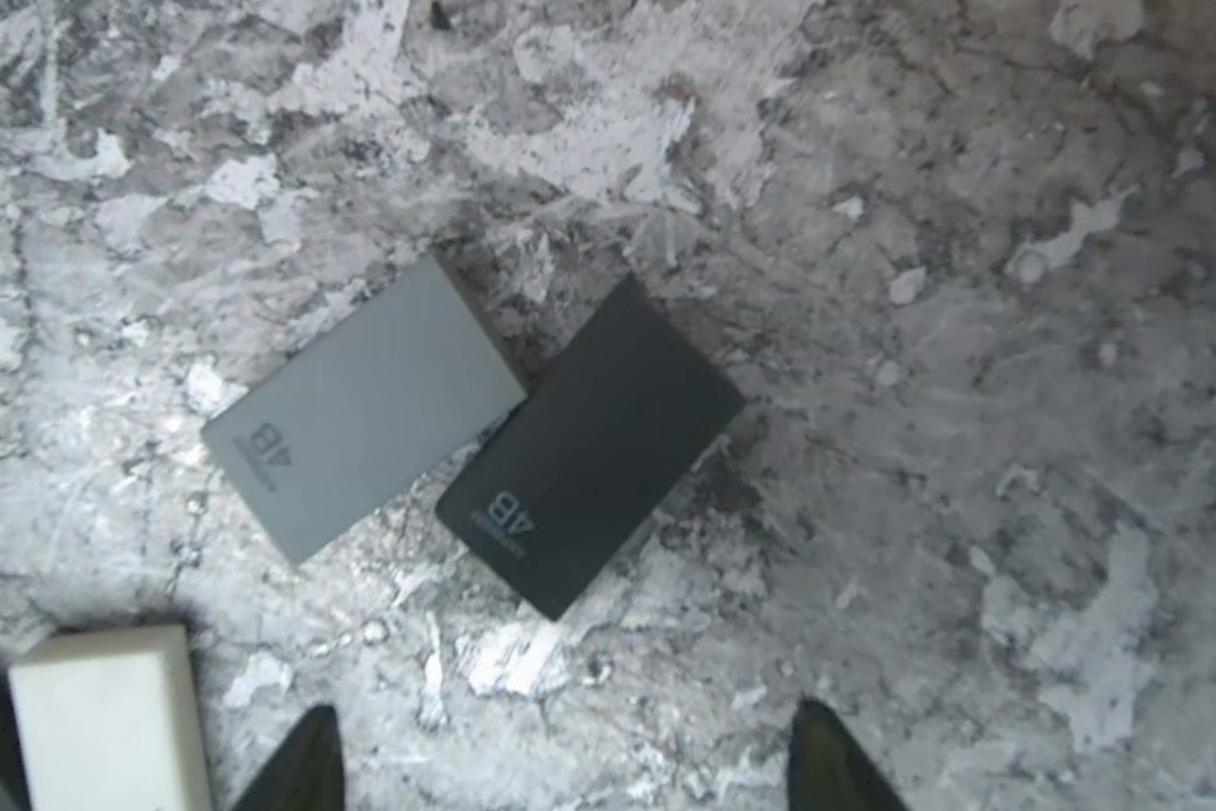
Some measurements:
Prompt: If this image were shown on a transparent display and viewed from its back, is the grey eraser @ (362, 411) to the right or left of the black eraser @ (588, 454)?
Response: right

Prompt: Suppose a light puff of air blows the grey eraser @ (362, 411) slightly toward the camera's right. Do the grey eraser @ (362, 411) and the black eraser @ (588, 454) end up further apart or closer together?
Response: closer together

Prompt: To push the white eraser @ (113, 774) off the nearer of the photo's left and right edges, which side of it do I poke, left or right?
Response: right

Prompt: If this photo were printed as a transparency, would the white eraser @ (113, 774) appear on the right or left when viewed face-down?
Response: right

